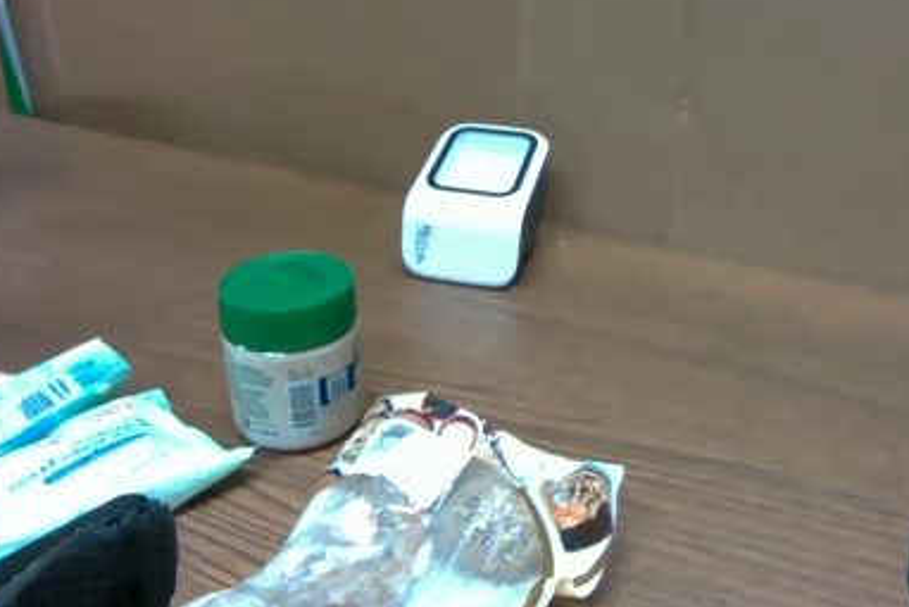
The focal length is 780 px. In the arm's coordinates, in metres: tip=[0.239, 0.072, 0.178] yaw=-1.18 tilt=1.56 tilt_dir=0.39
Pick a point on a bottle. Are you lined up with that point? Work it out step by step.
Bottle: at (286, 291)
Where the gripper would land, going straight down: below the image
Error right in the image ≈ -0.122 m
Error up in the image ≈ 0.258 m
Image right, in the arm's axes = (cos(yaw), sin(yaw)) = (cos(-1.18), sin(-1.18)) = (0.381, -0.925)
Image up, in the arm's axes = (-sin(yaw), cos(yaw)) = (0.925, 0.381)
Move = error right * image right + error up * image up = -0.122 * (0.381, -0.925) + 0.258 * (0.925, 0.381) = (0.192, 0.211) m
Target = tip + move = (0.239, 0.072) + (0.192, 0.211) = (0.431, 0.283) m
Distance to move = sqrt(0.192^2 + 0.211^2) = 0.285 m
Lined up (within 0.02 m)? 0.285 >= 0.02, so no
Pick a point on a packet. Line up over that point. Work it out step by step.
Packet: at (122, 448)
Where the gripper would land, going straight down: below the image
Error right in the image ≈ -0.184 m
Error up in the image ≈ 0.204 m
Image right, in the arm's axes = (cos(yaw), sin(yaw)) = (cos(-1.18), sin(-1.18)) = (0.381, -0.925)
Image up, in the arm's axes = (-sin(yaw), cos(yaw)) = (0.925, 0.381)
Move = error right * image right + error up * image up = -0.184 * (0.381, -0.925) + 0.204 * (0.925, 0.381) = (0.119, 0.248) m
Target = tip + move = (0.239, 0.072) + (0.119, 0.248) = (0.358, 0.320) m
Distance to move = sqrt(0.119^2 + 0.248^2) = 0.275 m
Already lined up (within 0.02 m)? 0.275 >= 0.02, so no
